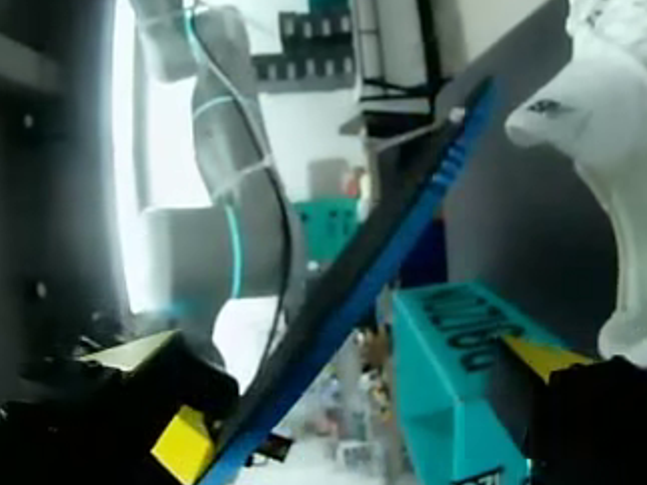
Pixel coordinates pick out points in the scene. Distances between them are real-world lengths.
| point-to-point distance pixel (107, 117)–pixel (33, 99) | 0.63 m. |
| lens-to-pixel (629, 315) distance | 0.20 m. |
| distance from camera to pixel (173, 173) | 3.19 m. |
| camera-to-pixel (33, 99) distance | 2.48 m. |
